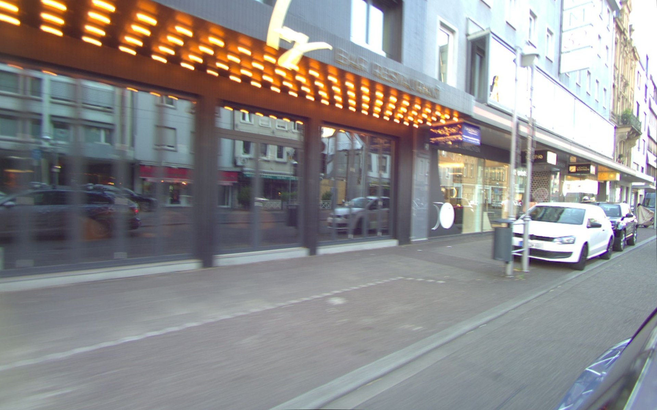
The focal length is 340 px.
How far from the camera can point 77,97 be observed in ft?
16.3

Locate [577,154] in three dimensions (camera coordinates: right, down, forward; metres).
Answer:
(11.75, -2.09, 15.78)

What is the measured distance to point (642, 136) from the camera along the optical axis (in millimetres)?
38043

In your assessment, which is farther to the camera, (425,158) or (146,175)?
(425,158)

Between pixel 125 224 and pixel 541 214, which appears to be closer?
pixel 125 224

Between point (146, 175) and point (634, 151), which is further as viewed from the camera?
point (634, 151)

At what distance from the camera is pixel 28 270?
184 inches

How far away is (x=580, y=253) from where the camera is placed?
738cm

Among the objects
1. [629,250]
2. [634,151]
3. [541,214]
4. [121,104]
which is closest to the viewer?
[121,104]

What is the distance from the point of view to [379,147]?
30.6 ft

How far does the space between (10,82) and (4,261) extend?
2.40 meters

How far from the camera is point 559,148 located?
14119 mm

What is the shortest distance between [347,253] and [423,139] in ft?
14.9

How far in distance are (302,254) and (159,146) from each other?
3.54m

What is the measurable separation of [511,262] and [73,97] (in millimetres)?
8828

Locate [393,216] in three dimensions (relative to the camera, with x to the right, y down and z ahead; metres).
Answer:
(2.01, 0.44, 9.83)

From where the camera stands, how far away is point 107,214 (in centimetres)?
1031

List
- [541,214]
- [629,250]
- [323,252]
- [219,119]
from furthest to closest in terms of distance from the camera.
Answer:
[629,250], [541,214], [323,252], [219,119]

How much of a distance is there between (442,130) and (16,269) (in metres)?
9.43

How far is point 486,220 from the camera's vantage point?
49.6 ft

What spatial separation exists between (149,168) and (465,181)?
11661 millimetres

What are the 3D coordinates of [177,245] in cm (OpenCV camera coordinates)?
(-260, 76, 601)

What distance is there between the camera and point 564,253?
737cm
